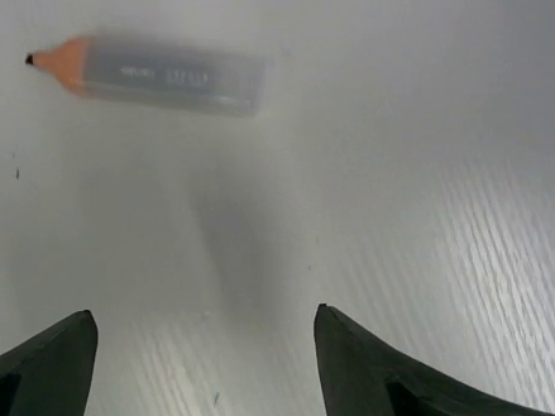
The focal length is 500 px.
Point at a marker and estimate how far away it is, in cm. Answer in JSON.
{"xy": [95, 66], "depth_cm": 20.4}
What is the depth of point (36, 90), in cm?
22.3
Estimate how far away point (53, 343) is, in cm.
11.2
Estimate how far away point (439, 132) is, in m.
0.191
